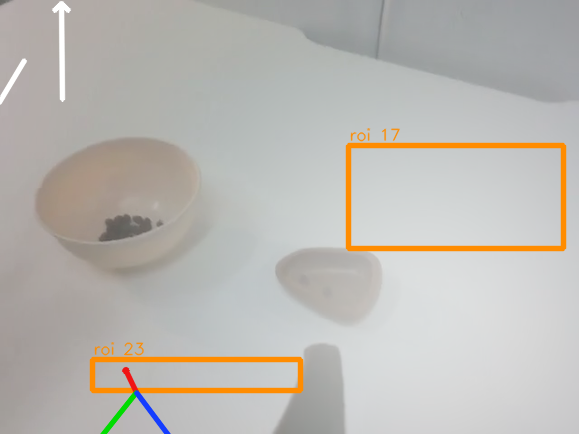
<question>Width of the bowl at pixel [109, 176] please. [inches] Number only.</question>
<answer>5.5</answer>
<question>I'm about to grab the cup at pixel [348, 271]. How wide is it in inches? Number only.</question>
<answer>3.3</answer>
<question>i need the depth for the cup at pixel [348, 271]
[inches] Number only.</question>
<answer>19.5</answer>
